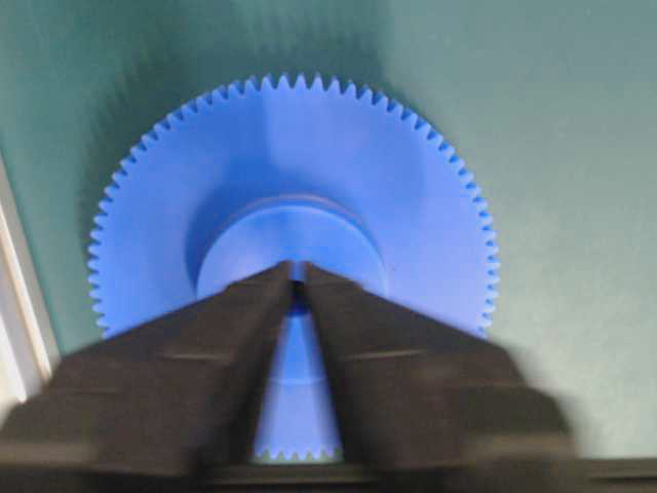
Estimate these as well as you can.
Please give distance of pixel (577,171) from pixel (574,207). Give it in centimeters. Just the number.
1.3
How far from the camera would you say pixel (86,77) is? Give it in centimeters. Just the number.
20.3
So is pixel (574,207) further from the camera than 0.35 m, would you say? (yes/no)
no
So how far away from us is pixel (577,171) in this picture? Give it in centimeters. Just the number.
21.1
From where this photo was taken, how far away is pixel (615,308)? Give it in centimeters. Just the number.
22.9
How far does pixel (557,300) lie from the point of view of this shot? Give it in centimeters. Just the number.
22.8
